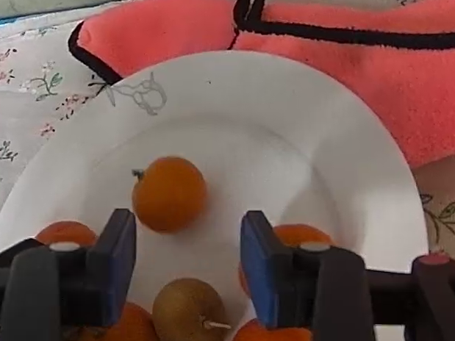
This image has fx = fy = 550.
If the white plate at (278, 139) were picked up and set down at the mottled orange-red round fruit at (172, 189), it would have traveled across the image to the left.
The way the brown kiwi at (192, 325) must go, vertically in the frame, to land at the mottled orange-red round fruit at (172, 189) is up.
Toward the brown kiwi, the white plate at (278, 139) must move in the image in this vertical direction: down.
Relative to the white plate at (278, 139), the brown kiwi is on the left in the image.
